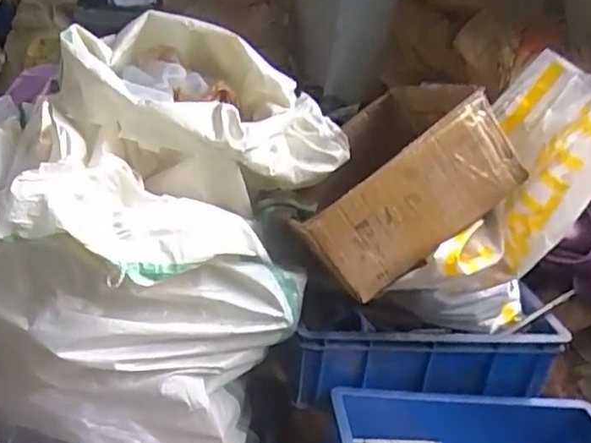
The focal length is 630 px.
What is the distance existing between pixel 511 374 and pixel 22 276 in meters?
0.747

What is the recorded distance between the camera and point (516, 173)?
88.0cm

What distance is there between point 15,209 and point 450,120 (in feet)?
1.804

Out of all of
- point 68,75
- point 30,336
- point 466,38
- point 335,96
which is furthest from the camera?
point 335,96

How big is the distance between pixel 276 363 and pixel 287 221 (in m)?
0.337

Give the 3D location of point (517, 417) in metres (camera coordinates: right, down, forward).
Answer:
(0.327, 0.296, 0.997)

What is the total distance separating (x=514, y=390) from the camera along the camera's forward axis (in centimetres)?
101.5

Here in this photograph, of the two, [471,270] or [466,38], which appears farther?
[466,38]

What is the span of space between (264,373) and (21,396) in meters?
0.421

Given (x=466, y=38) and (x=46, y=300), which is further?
(x=466, y=38)

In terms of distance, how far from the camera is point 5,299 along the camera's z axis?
828 millimetres

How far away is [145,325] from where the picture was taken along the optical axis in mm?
830

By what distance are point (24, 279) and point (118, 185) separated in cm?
21.6

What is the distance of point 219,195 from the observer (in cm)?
101.2

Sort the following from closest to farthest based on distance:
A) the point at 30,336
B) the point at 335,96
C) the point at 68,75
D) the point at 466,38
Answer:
the point at 30,336, the point at 68,75, the point at 466,38, the point at 335,96

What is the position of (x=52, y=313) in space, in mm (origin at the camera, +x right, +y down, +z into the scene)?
(-328, 124, 808)

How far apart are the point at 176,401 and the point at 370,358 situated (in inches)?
11.42

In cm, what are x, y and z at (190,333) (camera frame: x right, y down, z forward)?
(-14.4, 15.4, 84.5)

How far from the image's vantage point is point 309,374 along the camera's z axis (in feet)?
3.080

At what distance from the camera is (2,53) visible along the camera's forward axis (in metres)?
2.502

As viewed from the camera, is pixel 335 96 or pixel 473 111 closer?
pixel 473 111

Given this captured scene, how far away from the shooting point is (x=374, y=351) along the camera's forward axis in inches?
36.72

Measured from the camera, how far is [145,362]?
0.839 m
